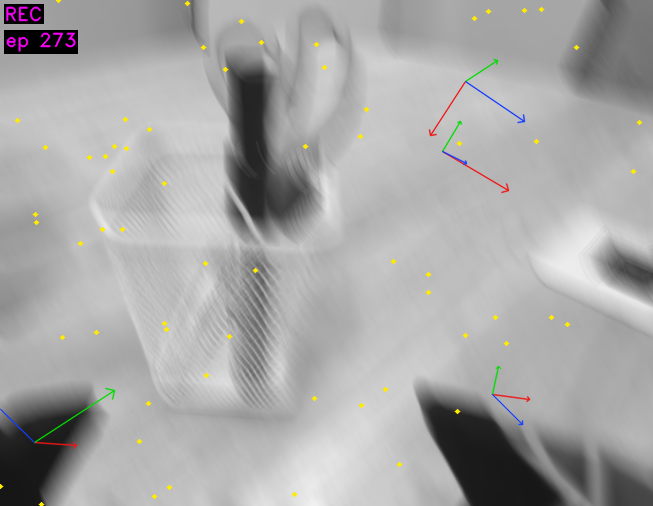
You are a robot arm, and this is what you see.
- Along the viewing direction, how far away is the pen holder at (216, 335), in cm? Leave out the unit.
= 23.3
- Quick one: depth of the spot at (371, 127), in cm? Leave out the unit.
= 63.1
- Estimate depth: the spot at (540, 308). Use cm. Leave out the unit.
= 35.8
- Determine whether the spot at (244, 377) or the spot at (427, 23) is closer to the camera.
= spot at (244, 377)
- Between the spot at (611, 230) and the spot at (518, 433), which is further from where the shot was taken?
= spot at (611, 230)
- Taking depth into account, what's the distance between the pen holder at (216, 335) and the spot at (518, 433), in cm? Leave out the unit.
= 16.5
